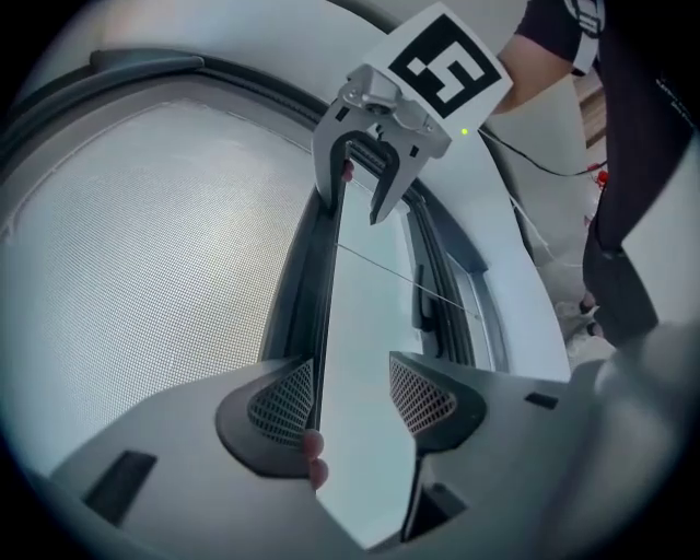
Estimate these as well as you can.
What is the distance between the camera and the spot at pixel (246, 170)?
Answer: 8.8 in
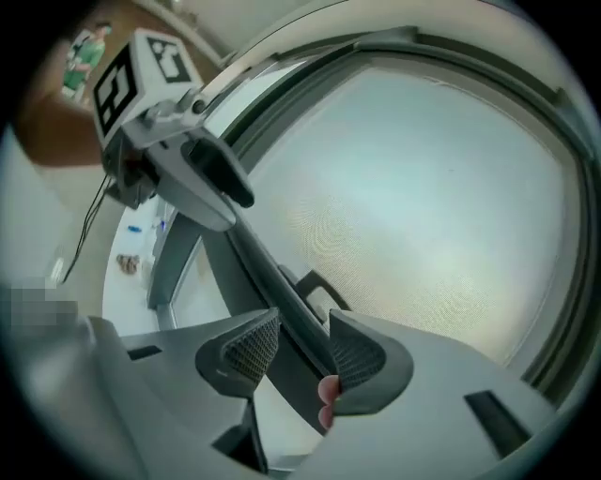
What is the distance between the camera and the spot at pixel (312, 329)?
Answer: 6.3 in
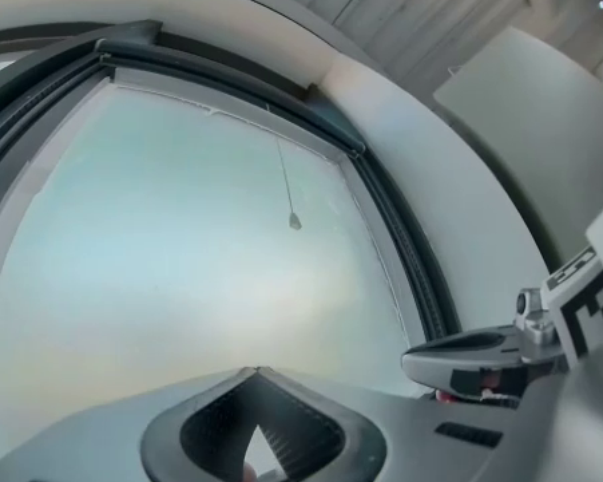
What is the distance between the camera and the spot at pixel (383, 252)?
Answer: 22.1 in
